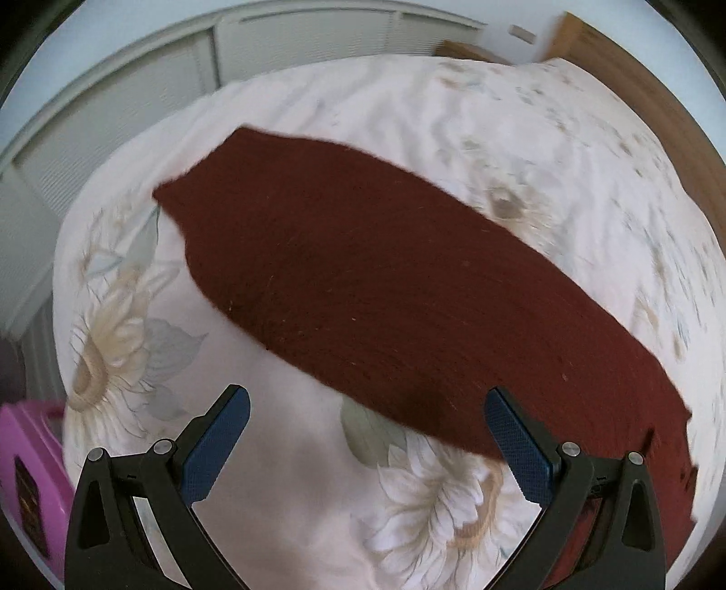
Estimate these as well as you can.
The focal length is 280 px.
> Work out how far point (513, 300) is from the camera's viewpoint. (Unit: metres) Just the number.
0.185
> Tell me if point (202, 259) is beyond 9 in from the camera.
No.
